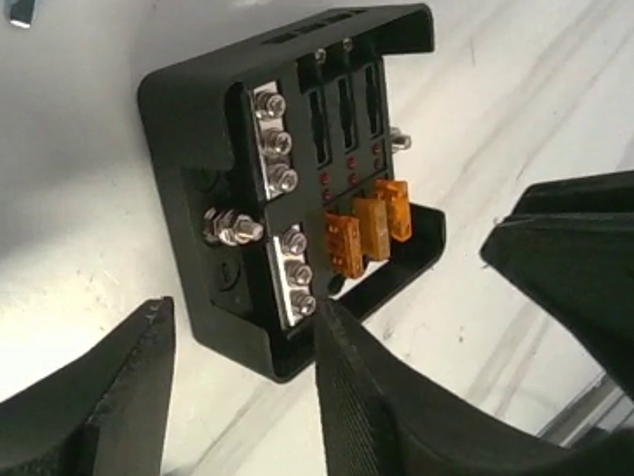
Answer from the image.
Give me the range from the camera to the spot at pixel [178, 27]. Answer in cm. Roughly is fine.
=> I'd estimate 18 centimeters.
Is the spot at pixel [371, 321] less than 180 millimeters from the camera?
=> no
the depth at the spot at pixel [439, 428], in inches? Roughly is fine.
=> About 3 inches from the camera.
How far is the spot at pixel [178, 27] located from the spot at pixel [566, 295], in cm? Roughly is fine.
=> Approximately 12 centimeters.
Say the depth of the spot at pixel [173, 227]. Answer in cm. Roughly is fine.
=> It's about 18 centimeters away.
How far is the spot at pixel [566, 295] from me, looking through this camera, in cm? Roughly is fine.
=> Around 17 centimeters.
